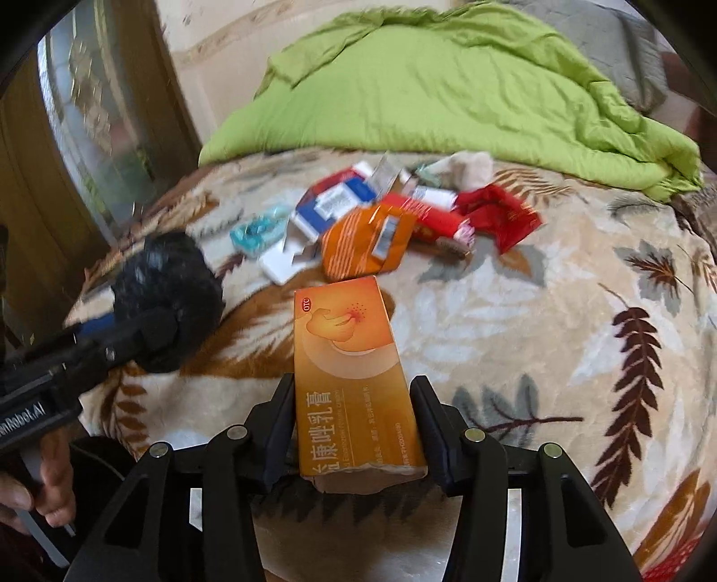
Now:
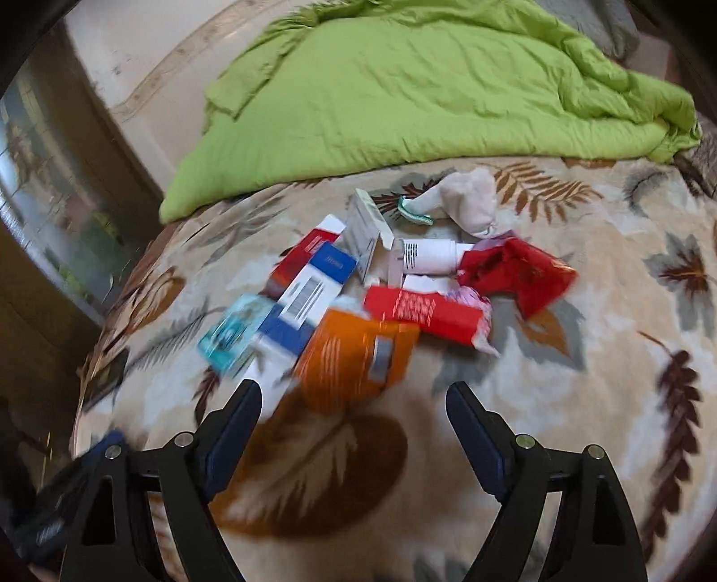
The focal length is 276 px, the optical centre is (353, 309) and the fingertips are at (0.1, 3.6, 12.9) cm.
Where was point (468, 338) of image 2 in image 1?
[451, 231]
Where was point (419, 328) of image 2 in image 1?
[417, 220]
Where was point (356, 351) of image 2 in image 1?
[370, 223]
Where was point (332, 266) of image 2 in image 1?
[359, 191]
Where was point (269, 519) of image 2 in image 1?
[257, 357]
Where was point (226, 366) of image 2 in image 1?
[253, 248]
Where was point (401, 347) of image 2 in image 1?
[402, 229]
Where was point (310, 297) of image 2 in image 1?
[339, 202]
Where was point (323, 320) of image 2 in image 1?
[346, 213]
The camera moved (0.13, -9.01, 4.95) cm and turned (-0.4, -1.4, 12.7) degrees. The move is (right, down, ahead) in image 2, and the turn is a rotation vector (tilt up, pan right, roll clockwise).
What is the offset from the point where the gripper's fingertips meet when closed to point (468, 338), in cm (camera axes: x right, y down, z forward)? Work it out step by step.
In image 1: (451, 231)
Lens distortion: too large to triangulate
Depth by eye ≈ 13.9 cm
Right of the camera ≈ 6.2 cm
Down from the camera ≈ 1.5 cm
From the fingertips = (right, down, depth) - fingertips = (6.2, 1.5, 13.9) - (0.1, 3.6, 12.9) = (6.1, -2.1, 1.0) cm
Would closing now pinch that exact spot? no
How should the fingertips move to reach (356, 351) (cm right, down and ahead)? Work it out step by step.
In image 1: (370, 223)
Lens distortion: small
With the camera's turn undone = (370, 223) rotated by (0.4, 1.4, -12.7) degrees = (357, 218)
Parallax in y = 218 - 351 = -133 px
Pixels from centre = 218 - 309 = -91 px
Depth = (focal length · move down - pixels from centre · move ahead) / parallax = (276 · (-9.01) - (-91) · 4.95) / (-133) = (-2486.76 - (-450.45)) / (-133) = -2036.31 / (-133) = 15.3 cm
Right of the camera = (x - centre x) · depth / focal length = (356 - 353) · 15.3 / 276 = 0.2 cm
Down from the camera = (y - centre y) · depth / focal length = (351 - 309) · 15.3 / 276 = 2.3 cm
From the fingertips = (right, down, depth) - fingertips = (0.2, 2.3, 15.3) - (0.1, 3.6, 12.9) = (0.1, -1.3, 2.4) cm
Would closing now pinch that exact spot? no
